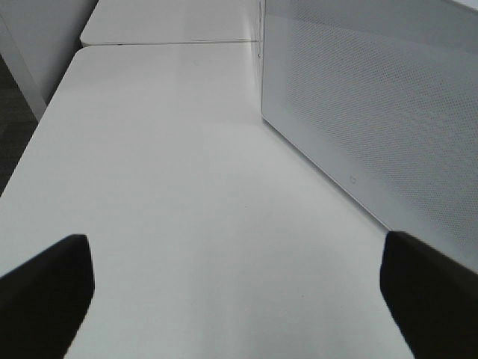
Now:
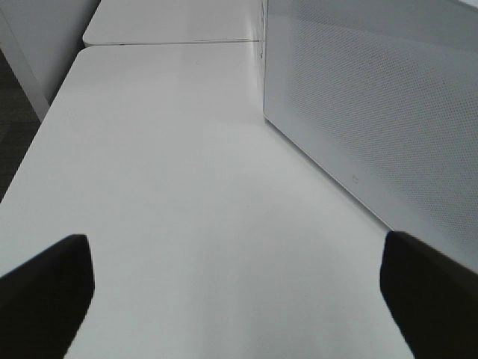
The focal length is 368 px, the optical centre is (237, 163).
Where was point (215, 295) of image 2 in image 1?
[213, 296]
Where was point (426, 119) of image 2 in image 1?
[423, 119]
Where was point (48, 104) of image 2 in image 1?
[46, 103]
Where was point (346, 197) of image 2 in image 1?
[344, 198]
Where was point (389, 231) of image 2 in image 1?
[388, 231]
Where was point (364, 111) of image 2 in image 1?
[362, 111]
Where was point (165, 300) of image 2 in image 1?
[162, 301]
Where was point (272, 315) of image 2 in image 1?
[269, 316]
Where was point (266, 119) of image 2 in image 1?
[264, 119]
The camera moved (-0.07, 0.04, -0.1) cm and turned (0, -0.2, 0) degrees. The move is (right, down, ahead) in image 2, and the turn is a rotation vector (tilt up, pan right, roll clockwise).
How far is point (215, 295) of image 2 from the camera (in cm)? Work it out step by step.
In image 1: (213, 296)
Lens distortion: small
Corrected for the turn = (213, 296) rotated by (0, 0.2, 0) degrees = (214, 296)
Shift in x = 214 - 215 = -1 px, too small to triangulate
Estimated depth ~ 32.7 cm
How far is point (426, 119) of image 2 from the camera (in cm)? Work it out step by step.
In image 1: (423, 119)
Lens distortion: small
Corrected for the turn = (423, 119) rotated by (0, 0.2, 0) degrees = (425, 119)
Shift in x = 425 - 426 = -1 px, too small to triangulate
Estimated depth ~ 27.4 cm
